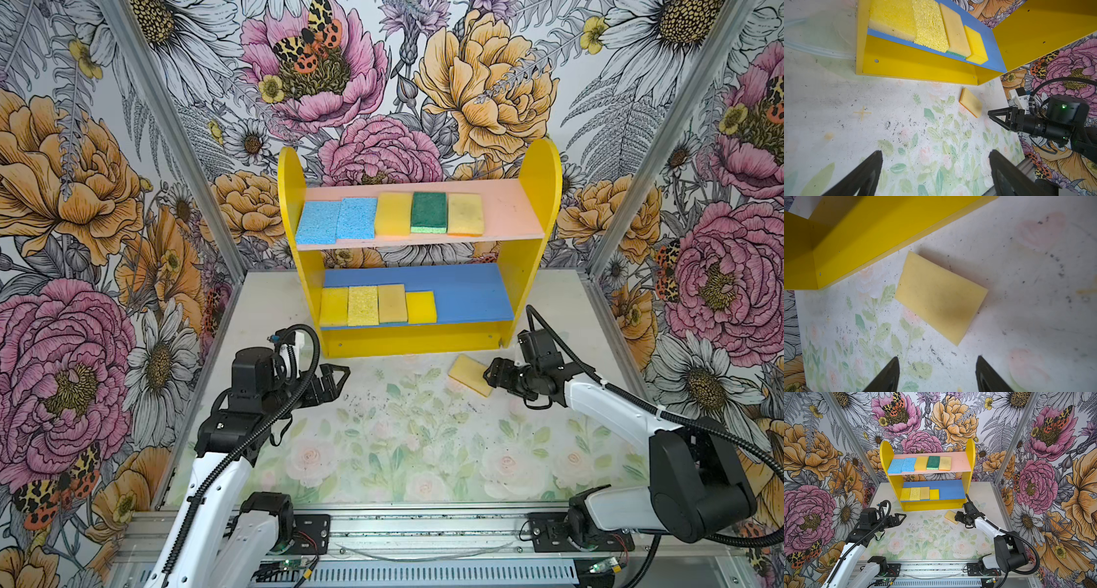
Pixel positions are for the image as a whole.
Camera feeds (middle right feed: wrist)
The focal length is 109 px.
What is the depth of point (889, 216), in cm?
17.6
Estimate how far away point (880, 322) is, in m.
0.221
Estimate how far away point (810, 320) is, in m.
0.410
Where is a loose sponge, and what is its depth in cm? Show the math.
Position in the image: (940, 298)
Edge pixels: (923, 319), (949, 270)
Span in the image = √((949 - 923)² + (319 - 270)²) = 55 px
Physical span ≈ 7.0 cm
Distance = focal length × physical span / span in the image = 109 × 7.0 / 55 = 13.9 cm
